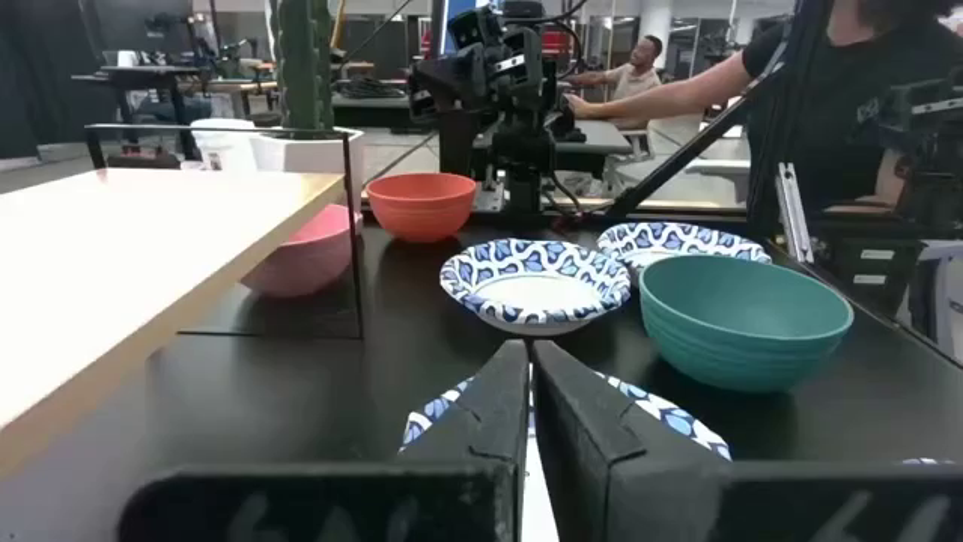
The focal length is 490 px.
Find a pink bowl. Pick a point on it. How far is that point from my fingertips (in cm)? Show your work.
Where the fingertips would meet: pixel (531, 361), depth ~ 11.0 cm
Pink bowl: pixel (309, 261), depth ~ 48.9 cm
Forward = object depth - fingertip depth = 48.9 - 11.0 = 37.9 cm
Right of the fingertips ~ -18.7 cm
Down from the fingertips ~ -3.4 cm
Total distance = sqrt(forward**2 + right**2 + down**2) = sqrt(37.9**2 + (-18.7)**2 + (-3.4)**2) = 42.4 cm
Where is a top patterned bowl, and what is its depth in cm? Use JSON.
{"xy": [539, 286], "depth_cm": 53.6}
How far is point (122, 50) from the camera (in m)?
4.057
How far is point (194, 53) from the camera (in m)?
4.317
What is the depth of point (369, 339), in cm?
44.6
